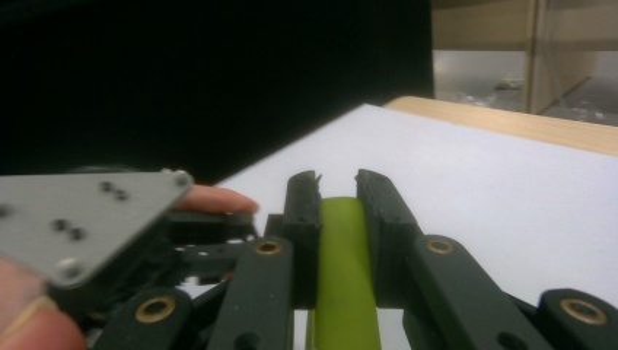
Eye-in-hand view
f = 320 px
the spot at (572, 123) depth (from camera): 0.41 metres
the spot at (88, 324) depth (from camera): 0.14 metres
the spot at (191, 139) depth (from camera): 0.85 metres
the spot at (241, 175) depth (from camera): 0.50 metres
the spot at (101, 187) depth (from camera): 0.13 metres
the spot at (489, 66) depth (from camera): 2.22 metres
